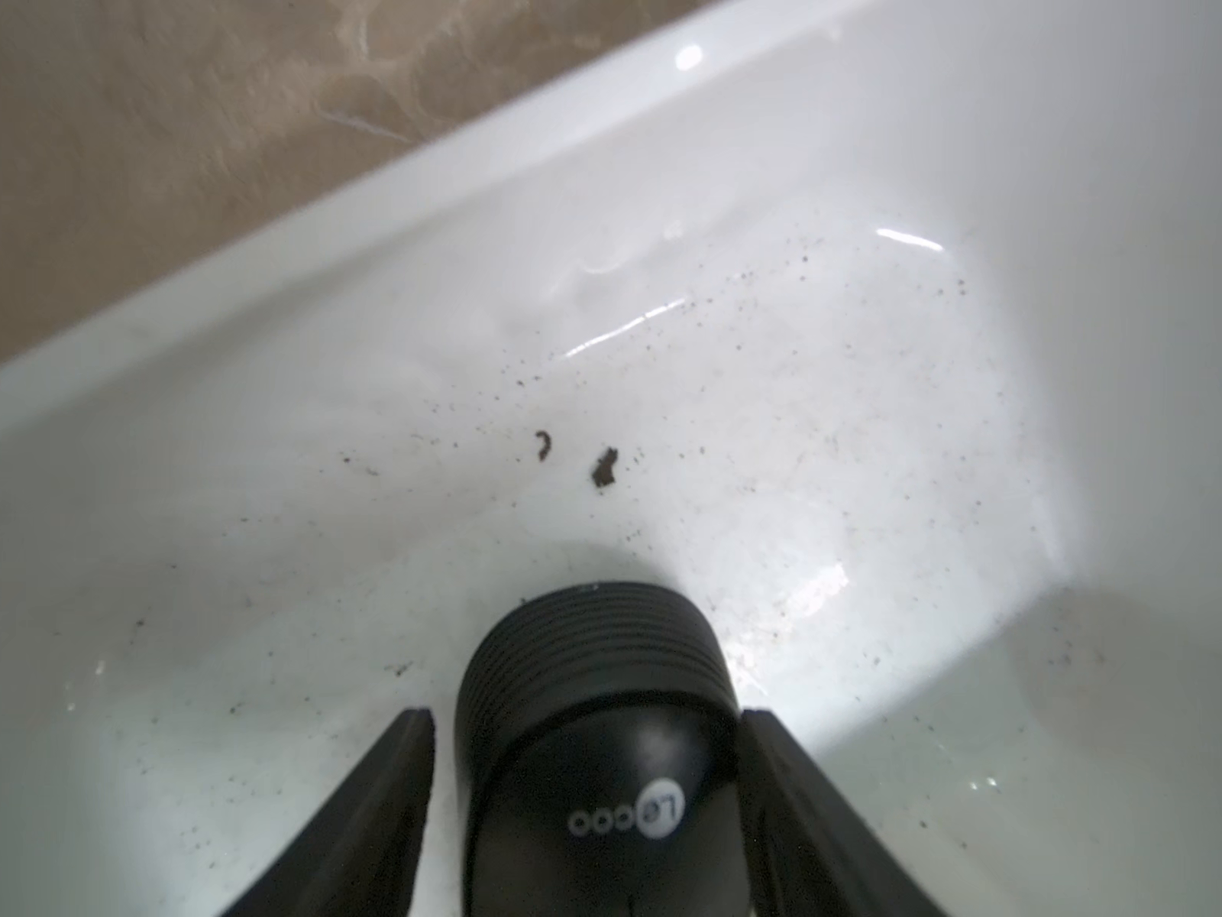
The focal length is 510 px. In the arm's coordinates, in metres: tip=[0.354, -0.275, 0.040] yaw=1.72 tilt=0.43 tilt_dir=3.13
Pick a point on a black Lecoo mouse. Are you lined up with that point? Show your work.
Black Lecoo mouse: at (597, 651)
Going straight down, the gripper lands at: (591, 735)
Gap right in the picture: about 0.001 m
Gap up in the picture: about 0.017 m
Picture right, in the arm's axes = (cos(yaw), sin(yaw)) = (cos(1.72), sin(1.72)) = (-0.149, 0.989)
Picture up, in the arm's axes = (-sin(yaw), cos(yaw)) = (-0.989, -0.149)
Move = gap right * picture right + gap up * picture up = 0.001 * (-0.149, 0.989) + 0.017 * (-0.989, -0.149) = (-0.017, -0.002) m
Goal = tip + move = (0.354, -0.275) + (-0.017, -0.002) = (0.337, -0.277) m
Length of the move = sqrt((-0.017)^2 + (-0.002)^2) = 0.017 m
Lined up (within 0.02 m)? 0.017 < 0.02, so yes
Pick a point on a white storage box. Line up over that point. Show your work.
White storage box: at (753, 380)
Going straight down, the gripper lands at: (591, 735)
Gap right in the picture: about 0.036 m
Gap up in the picture: about 0.062 m
Picture right, in the arm's axes = (cos(yaw), sin(yaw)) = (cos(1.72), sin(1.72)) = (-0.149, 0.989)
Picture up, in the arm's axes = (-sin(yaw), cos(yaw)) = (-0.989, -0.149)
Move = gap right * picture right + gap up * picture up = 0.036 * (-0.149, 0.989) + 0.062 * (-0.989, -0.149) = (-0.067, 0.026) m
Goal = tip + move = (0.354, -0.275) + (-0.067, 0.026) = (0.287, -0.249) m
Length of the move = sqrt((-0.067)^2 + 0.026^2) = 0.072 m
Lined up to begin with (within 0.02 m)? 0.072 >= 0.02, so no
